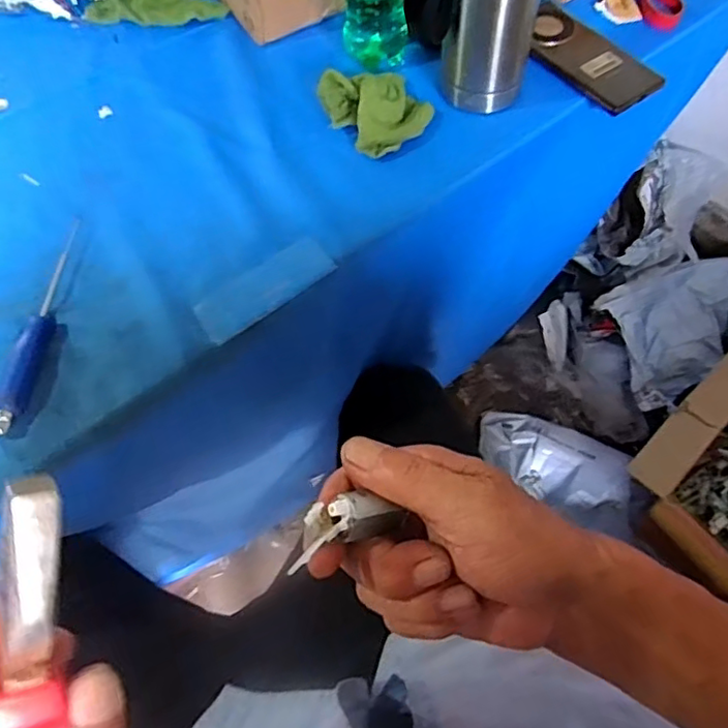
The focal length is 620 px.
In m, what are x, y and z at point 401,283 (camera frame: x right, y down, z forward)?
(0.035, -0.074, 0.570)

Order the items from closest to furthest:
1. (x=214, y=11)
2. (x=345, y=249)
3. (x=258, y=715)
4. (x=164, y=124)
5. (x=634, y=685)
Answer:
(x=634, y=685), (x=258, y=715), (x=345, y=249), (x=164, y=124), (x=214, y=11)

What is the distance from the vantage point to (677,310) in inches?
36.94

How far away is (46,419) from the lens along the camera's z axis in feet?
1.466

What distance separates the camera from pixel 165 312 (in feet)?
1.578

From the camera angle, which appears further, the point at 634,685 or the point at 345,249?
the point at 345,249

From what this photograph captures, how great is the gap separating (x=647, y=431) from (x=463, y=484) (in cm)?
82.8

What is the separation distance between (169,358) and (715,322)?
32.23 inches

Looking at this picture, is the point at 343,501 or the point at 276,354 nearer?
the point at 343,501

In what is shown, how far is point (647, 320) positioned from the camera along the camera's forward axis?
95.7cm

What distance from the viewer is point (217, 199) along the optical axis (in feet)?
1.718

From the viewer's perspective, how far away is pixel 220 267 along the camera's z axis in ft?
1.627

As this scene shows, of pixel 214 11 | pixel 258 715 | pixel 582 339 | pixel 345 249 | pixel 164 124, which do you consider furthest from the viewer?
pixel 582 339

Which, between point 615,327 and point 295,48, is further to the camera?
point 615,327

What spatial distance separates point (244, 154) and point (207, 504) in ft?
1.204

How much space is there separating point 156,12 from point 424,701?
0.675 metres

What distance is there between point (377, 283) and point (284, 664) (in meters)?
0.334

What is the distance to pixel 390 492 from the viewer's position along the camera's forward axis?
269 millimetres

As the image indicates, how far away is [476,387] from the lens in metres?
1.103

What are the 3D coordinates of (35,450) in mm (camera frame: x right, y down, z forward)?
(-226, 59, 438)

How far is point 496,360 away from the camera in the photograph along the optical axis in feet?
3.601

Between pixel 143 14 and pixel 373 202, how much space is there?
0.355 meters

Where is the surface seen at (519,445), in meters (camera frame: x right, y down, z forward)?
(0.264, 0.137, 1.047)
